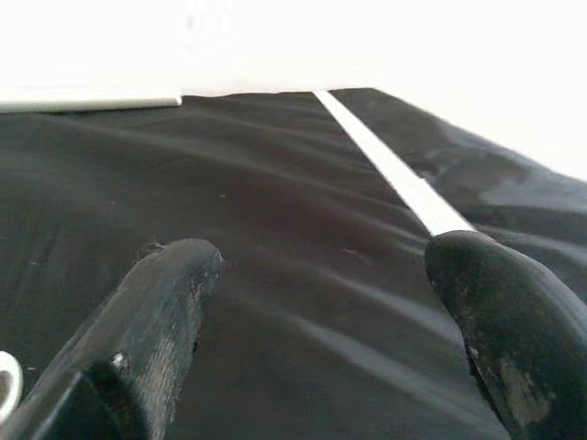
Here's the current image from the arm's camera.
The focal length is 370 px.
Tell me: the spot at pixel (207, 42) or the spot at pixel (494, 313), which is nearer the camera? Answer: The spot at pixel (494, 313).
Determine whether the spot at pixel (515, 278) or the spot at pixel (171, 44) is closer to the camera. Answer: The spot at pixel (515, 278).
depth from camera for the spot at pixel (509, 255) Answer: Around 7.6 cm.
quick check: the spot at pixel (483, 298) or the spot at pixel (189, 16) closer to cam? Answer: The spot at pixel (483, 298).
